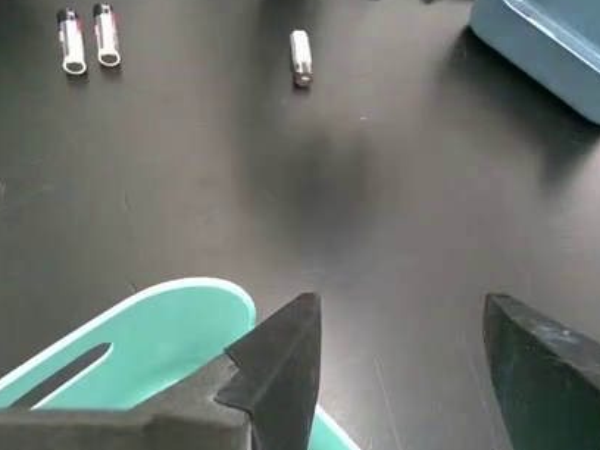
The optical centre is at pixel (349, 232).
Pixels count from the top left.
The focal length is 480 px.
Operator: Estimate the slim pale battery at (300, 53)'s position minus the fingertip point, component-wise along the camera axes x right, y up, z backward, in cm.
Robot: (-5.3, 16.4, -27.4)
